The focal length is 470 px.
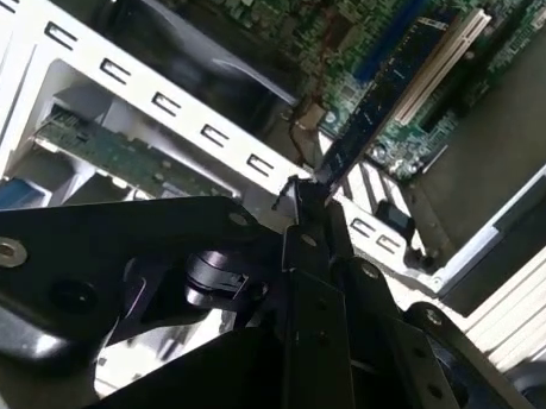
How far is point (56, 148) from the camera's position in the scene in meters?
0.294

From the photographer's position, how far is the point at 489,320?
1.421 ft

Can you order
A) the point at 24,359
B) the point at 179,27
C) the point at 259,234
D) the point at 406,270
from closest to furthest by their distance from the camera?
1. the point at 24,359
2. the point at 259,234
3. the point at 179,27
4. the point at 406,270

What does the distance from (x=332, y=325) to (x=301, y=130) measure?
24.0cm

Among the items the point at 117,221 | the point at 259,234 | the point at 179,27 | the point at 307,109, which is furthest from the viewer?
the point at 307,109

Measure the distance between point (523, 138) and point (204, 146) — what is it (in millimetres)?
190

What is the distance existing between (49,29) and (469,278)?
20.7 cm

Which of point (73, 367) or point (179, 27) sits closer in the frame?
point (73, 367)

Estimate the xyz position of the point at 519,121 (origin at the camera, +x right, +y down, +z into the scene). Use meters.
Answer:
(0.151, -0.051, 0.282)

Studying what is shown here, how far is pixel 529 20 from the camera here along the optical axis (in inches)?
12.26

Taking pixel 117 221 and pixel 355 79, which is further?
pixel 355 79

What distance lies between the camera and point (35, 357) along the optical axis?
6.6 cm

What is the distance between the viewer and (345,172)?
0.153m

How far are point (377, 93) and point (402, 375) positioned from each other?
3.90 inches

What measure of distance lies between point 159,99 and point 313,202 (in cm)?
8.2

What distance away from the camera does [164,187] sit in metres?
0.325

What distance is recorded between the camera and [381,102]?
150 millimetres

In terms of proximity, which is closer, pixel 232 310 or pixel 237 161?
pixel 232 310

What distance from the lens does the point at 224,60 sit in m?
0.198

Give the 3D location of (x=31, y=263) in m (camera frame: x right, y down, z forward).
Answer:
(-0.037, 0.009, 0.073)

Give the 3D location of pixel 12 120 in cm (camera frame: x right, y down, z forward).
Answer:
(-15.0, -4.8, 28.2)

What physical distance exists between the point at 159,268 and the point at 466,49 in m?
0.296

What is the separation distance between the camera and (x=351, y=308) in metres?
0.109
